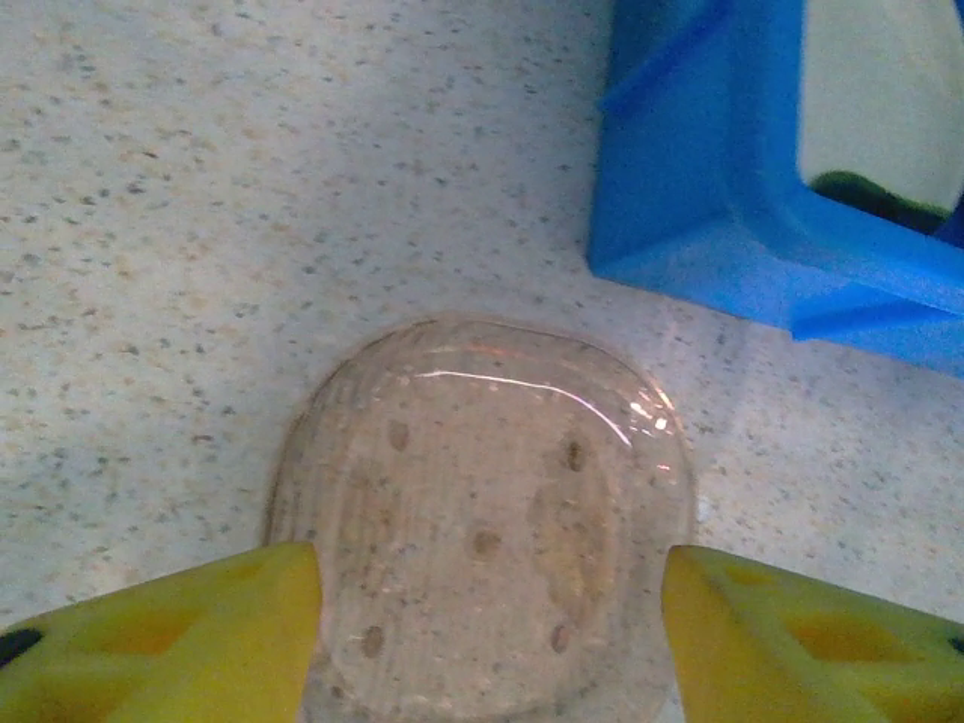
What distance lies between the plate at (482,527) and the tips of the gripper? A rough figure will do. -> 4 inches
